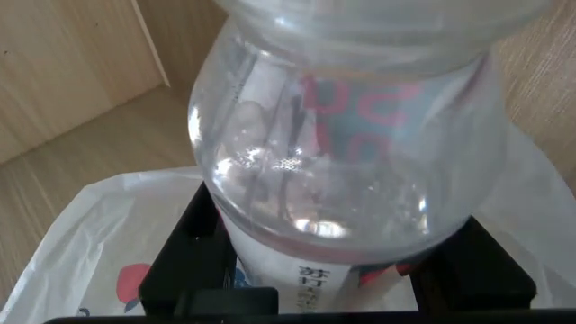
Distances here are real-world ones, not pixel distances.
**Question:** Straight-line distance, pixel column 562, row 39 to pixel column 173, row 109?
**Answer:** ~0.387m

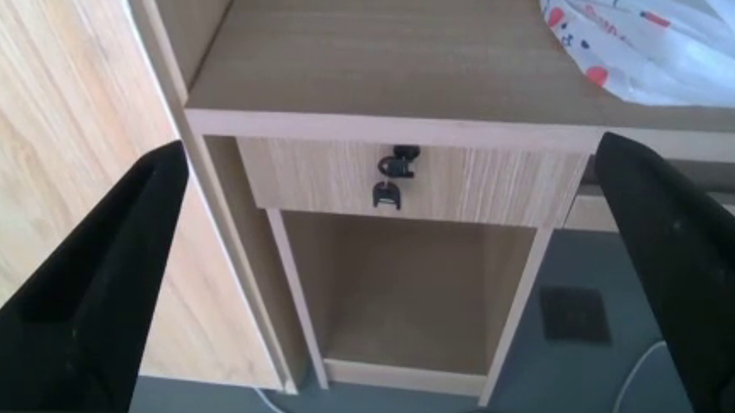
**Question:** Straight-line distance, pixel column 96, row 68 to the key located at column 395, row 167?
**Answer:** ~0.246m

